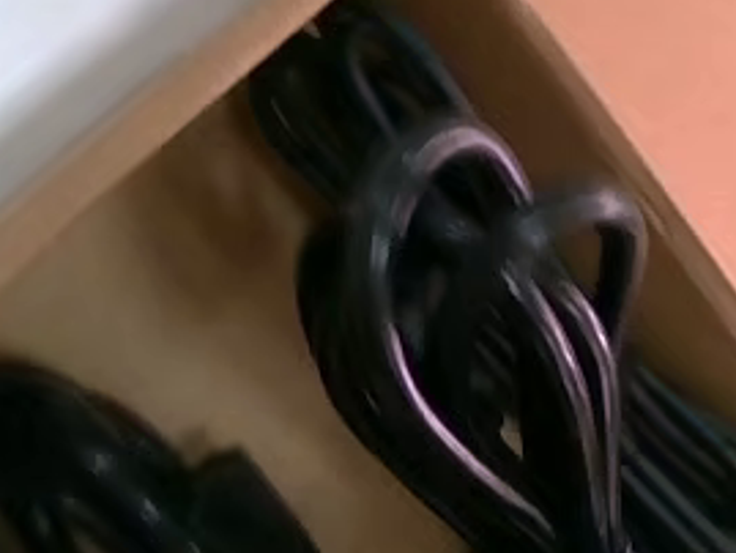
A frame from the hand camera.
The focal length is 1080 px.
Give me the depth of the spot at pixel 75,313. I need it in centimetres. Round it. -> 21 centimetres.
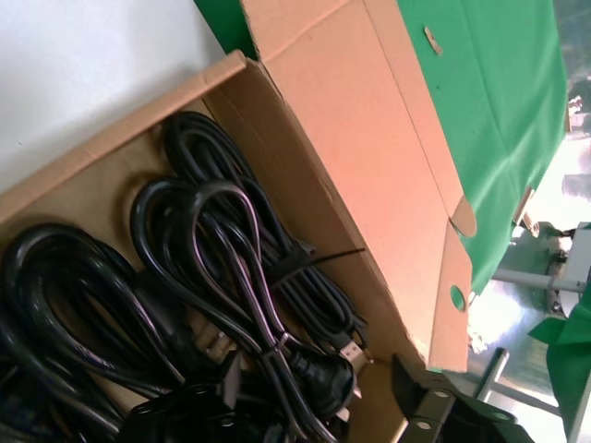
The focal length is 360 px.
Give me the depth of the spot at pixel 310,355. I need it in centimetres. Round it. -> 20 centimetres.
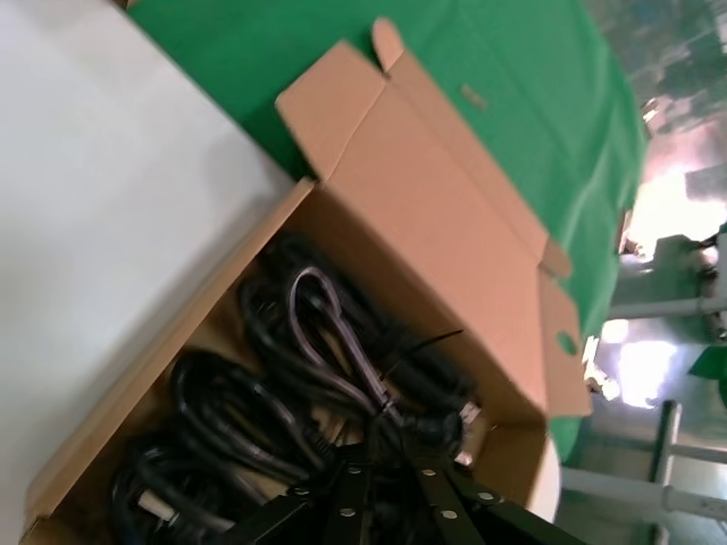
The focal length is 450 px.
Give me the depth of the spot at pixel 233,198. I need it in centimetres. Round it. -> 27 centimetres.
